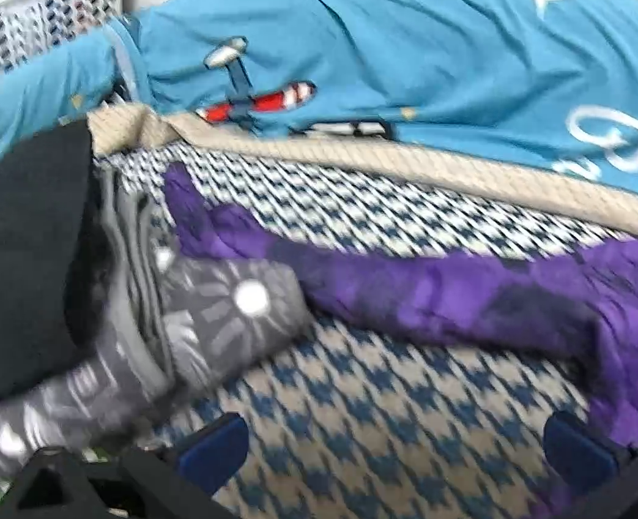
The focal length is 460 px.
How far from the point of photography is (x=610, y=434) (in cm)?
16.8

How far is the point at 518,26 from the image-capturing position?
305 mm

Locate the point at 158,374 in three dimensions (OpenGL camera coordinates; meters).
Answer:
(-0.070, -0.047, -0.183)

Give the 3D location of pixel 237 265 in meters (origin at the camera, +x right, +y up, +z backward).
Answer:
(-0.041, -0.003, -0.230)

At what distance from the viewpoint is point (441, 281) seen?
0.707 ft

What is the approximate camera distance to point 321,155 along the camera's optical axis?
41.4cm

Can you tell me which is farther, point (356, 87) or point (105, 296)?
point (356, 87)

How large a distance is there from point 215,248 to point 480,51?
260 millimetres

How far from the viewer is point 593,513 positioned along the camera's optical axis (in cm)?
5.7

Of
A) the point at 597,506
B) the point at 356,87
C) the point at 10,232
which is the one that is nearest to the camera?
the point at 597,506

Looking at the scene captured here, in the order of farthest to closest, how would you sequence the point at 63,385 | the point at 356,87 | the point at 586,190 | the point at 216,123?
1. the point at 216,123
2. the point at 356,87
3. the point at 586,190
4. the point at 63,385

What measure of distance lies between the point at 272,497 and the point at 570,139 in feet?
1.07

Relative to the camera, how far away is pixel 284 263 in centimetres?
24.9

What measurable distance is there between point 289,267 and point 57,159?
0.582ft

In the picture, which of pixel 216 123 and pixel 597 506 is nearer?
pixel 597 506

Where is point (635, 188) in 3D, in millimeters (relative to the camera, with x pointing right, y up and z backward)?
(241, 63, -290)

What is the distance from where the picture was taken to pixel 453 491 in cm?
18.2

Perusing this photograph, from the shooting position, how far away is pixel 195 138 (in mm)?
507

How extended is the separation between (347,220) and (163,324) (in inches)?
6.63

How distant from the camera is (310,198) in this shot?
374 mm

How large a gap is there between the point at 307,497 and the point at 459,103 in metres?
0.31

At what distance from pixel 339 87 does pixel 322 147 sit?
0.07m

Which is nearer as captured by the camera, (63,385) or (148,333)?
(63,385)
